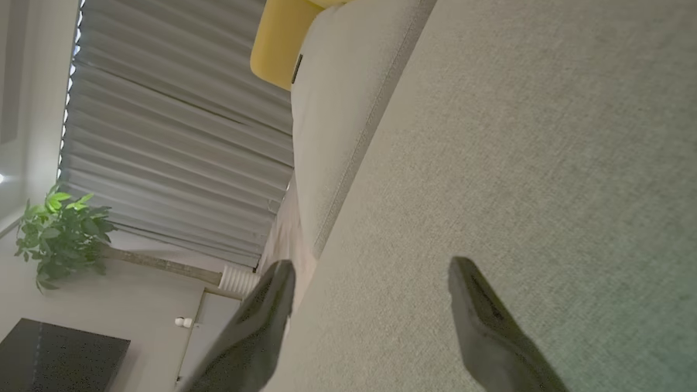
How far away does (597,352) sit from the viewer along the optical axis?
4.61 inches

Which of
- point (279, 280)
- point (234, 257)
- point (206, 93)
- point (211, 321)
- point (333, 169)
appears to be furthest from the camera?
point (234, 257)

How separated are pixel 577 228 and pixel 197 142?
4054 mm

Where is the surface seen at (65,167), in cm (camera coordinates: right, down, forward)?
(-270.5, -26.9, 376.2)

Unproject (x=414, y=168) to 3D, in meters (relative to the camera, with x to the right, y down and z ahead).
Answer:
(0.047, -0.019, 0.274)

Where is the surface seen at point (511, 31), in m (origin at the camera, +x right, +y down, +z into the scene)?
(0.092, -0.093, 0.222)

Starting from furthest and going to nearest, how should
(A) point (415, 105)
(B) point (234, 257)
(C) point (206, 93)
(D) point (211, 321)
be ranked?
(B) point (234, 257) → (C) point (206, 93) → (D) point (211, 321) → (A) point (415, 105)

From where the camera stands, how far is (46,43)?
10.848ft

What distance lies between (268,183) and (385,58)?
3.572 metres

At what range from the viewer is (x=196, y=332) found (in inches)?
107.75

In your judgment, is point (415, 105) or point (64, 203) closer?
point (415, 105)

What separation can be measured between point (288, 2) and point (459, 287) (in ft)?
9.543

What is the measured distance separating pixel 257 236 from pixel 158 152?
127.9 cm

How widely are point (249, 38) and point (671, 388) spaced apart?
3.899m

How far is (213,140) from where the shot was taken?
3858 mm

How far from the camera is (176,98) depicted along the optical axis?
3679mm

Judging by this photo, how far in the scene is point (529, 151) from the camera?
0.571 feet

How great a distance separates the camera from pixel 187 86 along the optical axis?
3.659 metres

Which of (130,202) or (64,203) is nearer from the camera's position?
(64,203)

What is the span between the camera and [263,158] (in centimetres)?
398.5

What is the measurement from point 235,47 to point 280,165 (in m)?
1.140

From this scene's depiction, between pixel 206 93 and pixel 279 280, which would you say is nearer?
pixel 279 280

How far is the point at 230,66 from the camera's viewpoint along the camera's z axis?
11.973 feet
